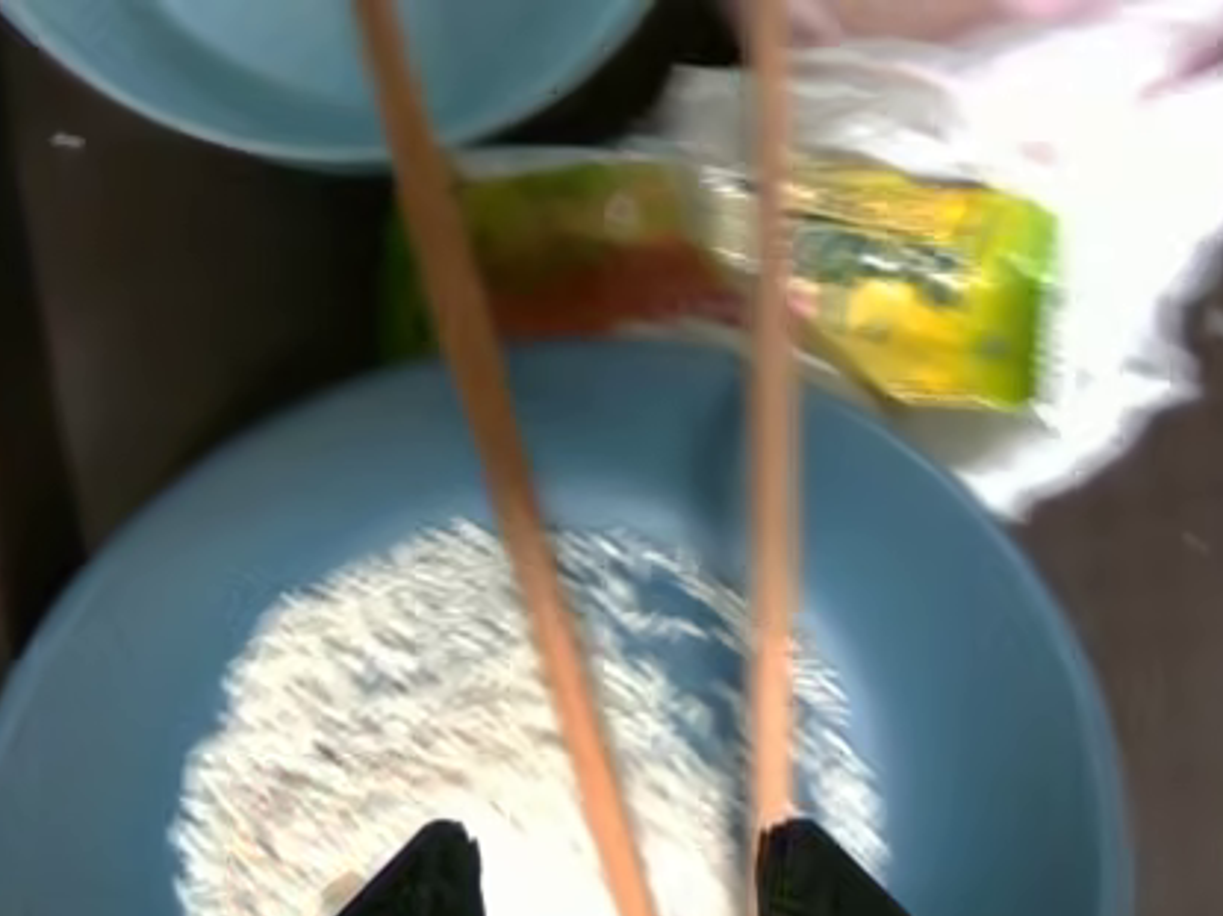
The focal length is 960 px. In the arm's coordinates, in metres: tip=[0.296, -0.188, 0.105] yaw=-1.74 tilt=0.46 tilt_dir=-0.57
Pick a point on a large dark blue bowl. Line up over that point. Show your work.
Large dark blue bowl: at (48, 855)
Going straight down, the gripper lands at: (506, 673)
Offset right in the picture ~ -0.079 m
Offset up in the picture ~ -0.024 m
Picture right, in the arm's axes = (cos(yaw), sin(yaw)) = (cos(-1.74), sin(-1.74)) = (-0.168, -0.986)
Picture up, in the arm's axes = (-sin(yaw), cos(yaw)) = (0.986, -0.168)
Move = offset right * picture right + offset up * picture up = -0.079 * (-0.168, -0.986) + (-0.024) * (0.986, -0.168) = (-0.010, 0.082) m
New position = tip + move = (0.296, -0.188) + (-0.010, 0.082) = (0.286, -0.106) m
Distance to move = sqrt((-0.010)**2 + 0.082**2) = 0.083 m
Lined up before the move (within 0.02 m)? 0.083 >= 0.02, so no
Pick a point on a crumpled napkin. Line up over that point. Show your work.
Crumpled napkin: at (1165, 178)
Going straight down, the gripper lands at: (506, 673)
Offset right in the picture ~ 0.122 m
Offset up in the picture ~ 0.101 m
Picture right, in the arm's axes = (cos(yaw), sin(yaw)) = (cos(-1.74), sin(-1.74)) = (-0.168, -0.986)
Picture up, in the arm's axes = (-sin(yaw), cos(yaw)) = (0.986, -0.168)
Move = offset right * picture right + offset up * picture up = 0.122 * (-0.168, -0.986) + 0.101 * (0.986, -0.168) = (0.079, -0.137) m
New position = tip + move = (0.296, -0.188) + (0.079, -0.137) = (0.375, -0.325) m
Distance to move = sqrt(0.079**2 + (-0.137)**2) = 0.158 m
Lined up before the move (within 0.02 m)? 0.158 >= 0.02, so no
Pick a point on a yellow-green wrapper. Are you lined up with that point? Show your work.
Yellow-green wrapper: at (900, 266)
Going straight down, the gripper lands at: (506, 673)
Offset right in the picture ~ 0.077 m
Offset up in the picture ~ 0.085 m
Picture right, in the arm's axes = (cos(yaw), sin(yaw)) = (cos(-1.74), sin(-1.74)) = (-0.168, -0.986)
Picture up, in the arm's axes = (-sin(yaw), cos(yaw)) = (0.986, -0.168)
Move = offset right * picture right + offset up * picture up = 0.077 * (-0.168, -0.986) + 0.085 * (0.986, -0.168) = (0.071, -0.090) m
New position = tip + move = (0.296, -0.188) + (0.071, -0.090) = (0.367, -0.278) m
Distance to move = sqrt(0.071**2 + (-0.090)**2) = 0.115 m
Lined up (within 0.02 m)? 0.115 >= 0.02, so no
